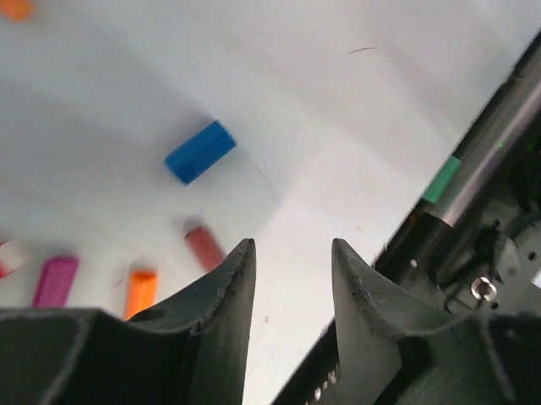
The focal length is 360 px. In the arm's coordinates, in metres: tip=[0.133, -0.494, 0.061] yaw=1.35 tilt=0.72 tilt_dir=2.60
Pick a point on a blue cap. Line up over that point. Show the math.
Blue cap: pixel (196, 155)
Going straight down, the gripper lands at: (272, 220)
Offset right in the picture ≈ -0.037 m
Offset up in the picture ≈ 0.036 m
Picture right, in the arm's axes = (cos(yaw), sin(yaw)) = (cos(1.35), sin(1.35)) = (0.219, 0.976)
Picture up, in the arm's axes = (-sin(yaw), cos(yaw)) = (-0.976, 0.219)
Move = offset right × picture right + offset up × picture up = -0.037 × (0.219, 0.976) + 0.036 × (-0.976, 0.219) = (-0.043, -0.028) m
Goal = tip + move = (0.133, -0.494) + (-0.043, -0.028) = (0.090, -0.522) m
Length of the move = √((-0.043)² + (-0.028)²) = 0.051 m
Lined up to begin with (within 0.02 m)? 0.051 ≥ 0.02, so no
